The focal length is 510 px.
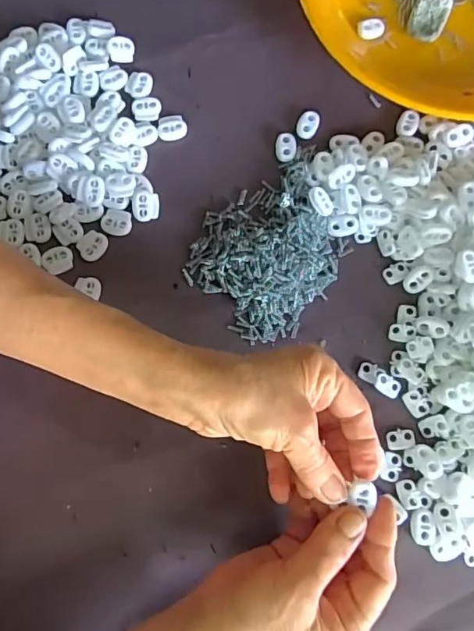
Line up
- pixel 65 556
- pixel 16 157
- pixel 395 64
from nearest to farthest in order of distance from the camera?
pixel 65 556
pixel 16 157
pixel 395 64

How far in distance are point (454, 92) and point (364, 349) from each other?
0.690ft

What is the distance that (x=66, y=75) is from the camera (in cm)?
38.0

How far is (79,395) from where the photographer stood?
344 mm

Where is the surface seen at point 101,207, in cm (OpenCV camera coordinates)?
(-10.2, -8.0, 36.2)

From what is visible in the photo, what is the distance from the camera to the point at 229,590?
0.274 meters

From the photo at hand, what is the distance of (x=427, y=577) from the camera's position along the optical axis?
0.344 metres

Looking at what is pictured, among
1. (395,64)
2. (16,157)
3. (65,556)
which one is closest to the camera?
(65,556)

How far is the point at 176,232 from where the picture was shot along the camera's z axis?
0.369m

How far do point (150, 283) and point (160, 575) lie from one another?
0.194 metres

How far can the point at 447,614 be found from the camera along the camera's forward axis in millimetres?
343

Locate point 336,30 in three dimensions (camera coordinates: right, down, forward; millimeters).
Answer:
(75, -224, 400)

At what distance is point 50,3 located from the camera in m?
0.391

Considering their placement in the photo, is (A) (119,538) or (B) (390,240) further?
(B) (390,240)

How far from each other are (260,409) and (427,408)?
160 mm

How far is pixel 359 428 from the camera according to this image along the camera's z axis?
295 mm

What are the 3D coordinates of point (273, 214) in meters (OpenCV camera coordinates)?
(0.024, -0.076, 0.374)

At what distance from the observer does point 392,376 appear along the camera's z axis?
14.35 inches

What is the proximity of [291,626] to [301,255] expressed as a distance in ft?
0.737

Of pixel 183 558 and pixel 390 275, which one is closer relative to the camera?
pixel 183 558

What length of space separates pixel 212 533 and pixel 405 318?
0.199m

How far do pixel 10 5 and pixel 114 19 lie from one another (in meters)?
0.085
